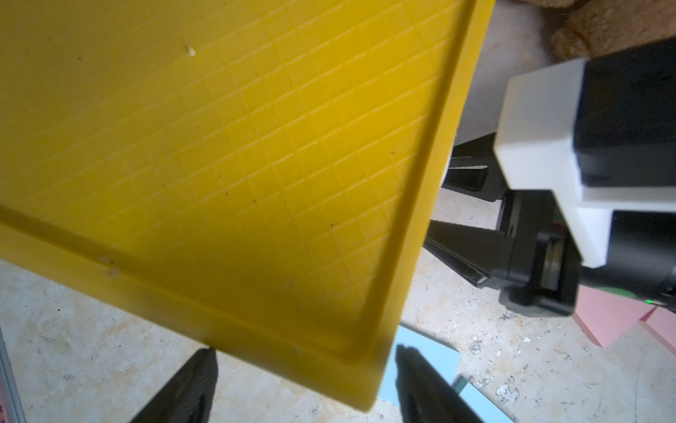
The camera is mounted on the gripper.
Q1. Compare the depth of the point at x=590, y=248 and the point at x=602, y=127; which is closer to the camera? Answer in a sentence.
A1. Between the point at x=590, y=248 and the point at x=602, y=127, the lens is nearest to the point at x=602, y=127.

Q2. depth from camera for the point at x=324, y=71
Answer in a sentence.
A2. The point at x=324, y=71 sits 0.099 meters from the camera.

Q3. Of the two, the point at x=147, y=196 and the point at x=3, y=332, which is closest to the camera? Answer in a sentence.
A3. From the camera's viewpoint, the closer of the point at x=147, y=196 and the point at x=3, y=332 is the point at x=147, y=196.

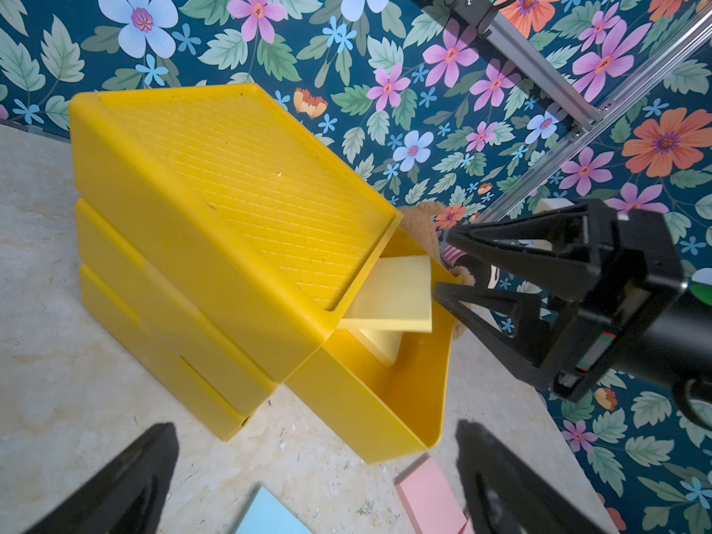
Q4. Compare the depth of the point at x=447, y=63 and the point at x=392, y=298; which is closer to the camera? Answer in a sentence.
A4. Between the point at x=447, y=63 and the point at x=392, y=298, the lens is nearest to the point at x=392, y=298.

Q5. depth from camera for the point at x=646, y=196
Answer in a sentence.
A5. The point at x=646, y=196 sits 0.671 meters from the camera.

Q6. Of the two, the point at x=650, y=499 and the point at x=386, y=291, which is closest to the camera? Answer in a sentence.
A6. From the camera's viewpoint, the closer of the point at x=650, y=499 and the point at x=386, y=291 is the point at x=386, y=291.

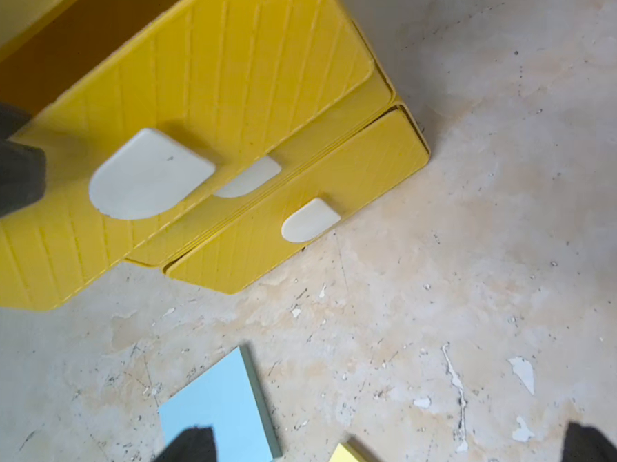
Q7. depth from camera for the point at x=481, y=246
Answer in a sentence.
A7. The point at x=481, y=246 sits 0.292 meters from the camera.

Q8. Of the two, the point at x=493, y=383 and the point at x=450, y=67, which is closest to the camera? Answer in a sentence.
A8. From the camera's viewpoint, the closer of the point at x=493, y=383 and the point at x=450, y=67 is the point at x=493, y=383.

